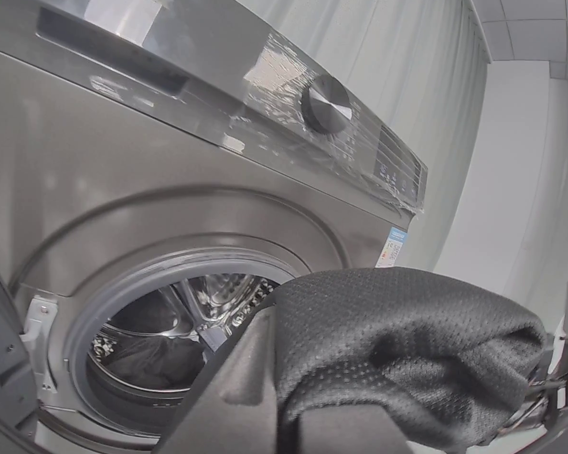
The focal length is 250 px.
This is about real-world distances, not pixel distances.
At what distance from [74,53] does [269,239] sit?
24.2cm

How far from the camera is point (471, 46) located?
5.248ft

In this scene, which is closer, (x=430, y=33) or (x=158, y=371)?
(x=158, y=371)

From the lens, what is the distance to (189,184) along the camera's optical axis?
0.19 m

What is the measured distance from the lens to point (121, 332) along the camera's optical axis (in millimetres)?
521

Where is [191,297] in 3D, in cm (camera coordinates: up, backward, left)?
(-17.3, -57.3, 21.7)

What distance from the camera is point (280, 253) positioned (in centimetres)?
28.7

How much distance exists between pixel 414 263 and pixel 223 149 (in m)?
2.03

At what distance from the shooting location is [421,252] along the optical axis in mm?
1881

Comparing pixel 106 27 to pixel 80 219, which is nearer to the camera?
pixel 106 27

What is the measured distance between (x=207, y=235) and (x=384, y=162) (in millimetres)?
243

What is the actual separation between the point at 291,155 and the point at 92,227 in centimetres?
18.5

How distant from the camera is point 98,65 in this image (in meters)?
0.12

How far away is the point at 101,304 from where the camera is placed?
0.624ft

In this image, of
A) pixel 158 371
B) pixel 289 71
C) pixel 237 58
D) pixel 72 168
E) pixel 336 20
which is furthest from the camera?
pixel 336 20

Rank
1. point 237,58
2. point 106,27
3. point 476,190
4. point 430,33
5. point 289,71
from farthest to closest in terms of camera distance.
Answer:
point 476,190 > point 430,33 > point 289,71 > point 237,58 > point 106,27

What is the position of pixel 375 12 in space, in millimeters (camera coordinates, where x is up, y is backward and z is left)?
(995, -857, -452)

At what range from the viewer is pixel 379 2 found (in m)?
0.85

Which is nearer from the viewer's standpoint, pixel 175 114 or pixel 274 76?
pixel 175 114

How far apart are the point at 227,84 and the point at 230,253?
0.16m

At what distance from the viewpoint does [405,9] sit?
3.145 ft

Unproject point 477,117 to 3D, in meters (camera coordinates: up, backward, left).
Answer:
(1.041, -1.992, -2.025)

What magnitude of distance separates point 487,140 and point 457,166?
0.65 metres
